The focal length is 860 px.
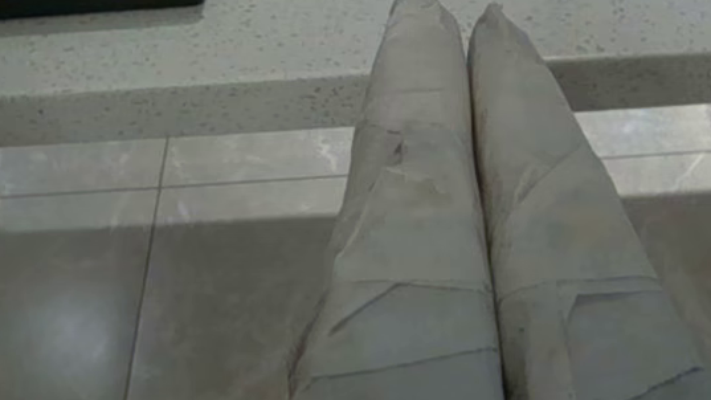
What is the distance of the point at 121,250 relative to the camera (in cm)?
140.1

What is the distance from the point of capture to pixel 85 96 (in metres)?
0.425

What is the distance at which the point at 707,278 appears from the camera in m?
1.297

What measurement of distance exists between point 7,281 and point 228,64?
3.580ft

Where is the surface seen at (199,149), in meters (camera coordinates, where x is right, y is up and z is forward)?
(-0.266, 0.092, 1.501)

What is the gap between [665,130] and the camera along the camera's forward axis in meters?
1.447

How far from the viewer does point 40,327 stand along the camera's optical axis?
133.6 centimetres

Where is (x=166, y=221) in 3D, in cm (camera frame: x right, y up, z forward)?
(-30.3, -3.2, 142.2)

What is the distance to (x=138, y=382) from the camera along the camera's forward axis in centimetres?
127.9

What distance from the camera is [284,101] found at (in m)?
0.427

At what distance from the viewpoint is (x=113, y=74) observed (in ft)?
1.409

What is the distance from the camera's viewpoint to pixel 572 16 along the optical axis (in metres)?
0.430

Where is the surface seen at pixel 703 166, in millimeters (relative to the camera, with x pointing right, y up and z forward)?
(584, 57, 1402)
